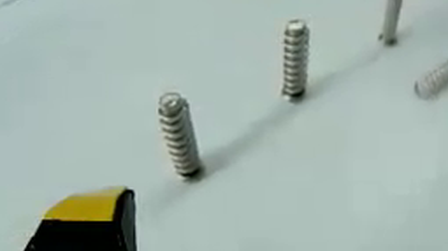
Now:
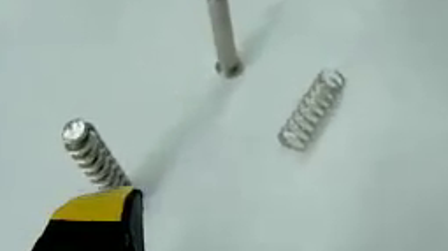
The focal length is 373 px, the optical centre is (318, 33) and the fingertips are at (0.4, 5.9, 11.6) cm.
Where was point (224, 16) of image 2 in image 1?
[398, 1]
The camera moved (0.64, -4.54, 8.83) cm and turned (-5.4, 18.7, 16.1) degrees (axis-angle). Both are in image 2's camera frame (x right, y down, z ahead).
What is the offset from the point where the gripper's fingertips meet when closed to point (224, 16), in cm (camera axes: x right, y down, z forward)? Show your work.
Same point in image 1: (398, 1)
Lens distortion: small
With the camera's turn undone = (398, 1) rotated by (5.4, -18.7, -16.1) degrees = (260, -38)
Disparity in y = -38 − 16 = -54 px
Pixels from centre = -38 − 33 = -71 px
Depth = (focal length × move down − pixels from centre × move ahead) / disparity = (373 × (-4.54) − (-71) × 8.83) / (-54) = (-1693.42 − (-626.93)) / (-54) = -1066.49 / (-54) = 19.7 cm
Right of the camera ≈ -5.1 cm
Down from the camera ≈ -0.9 cm
Offset = (right, down, depth) − fingertips = (-5.1, -0.9, 19.7) − (0.4, 5.9, 11.6) = (-5.5, -6.8, 8.1) cm
Would closing now pinch that exact spot? no
